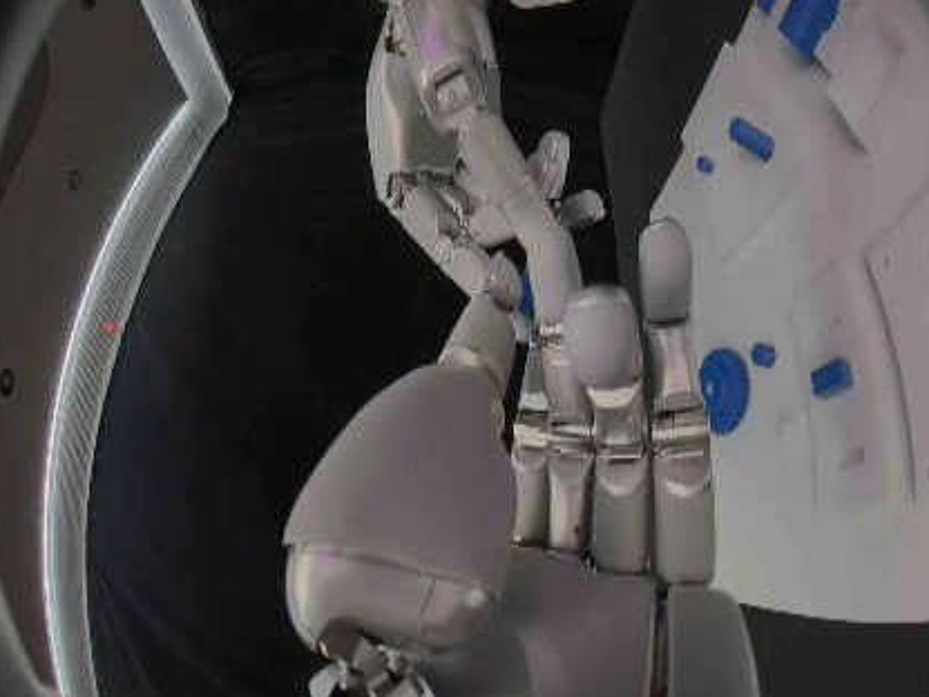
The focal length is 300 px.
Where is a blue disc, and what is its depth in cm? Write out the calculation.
Position in the image: (724, 380)
Edges: (717, 349), (734, 430)
Size in pixels = sqrt((734 - 717)^2 + (430 - 349)^2) = 83 px
True size ≈ 5.5 cm
Depth = focal length * true size / size in pixels = 300 * 5.5 / 83 = 19.9 cm
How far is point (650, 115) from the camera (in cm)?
36.4
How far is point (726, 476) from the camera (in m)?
0.199
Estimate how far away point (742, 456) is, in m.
0.184
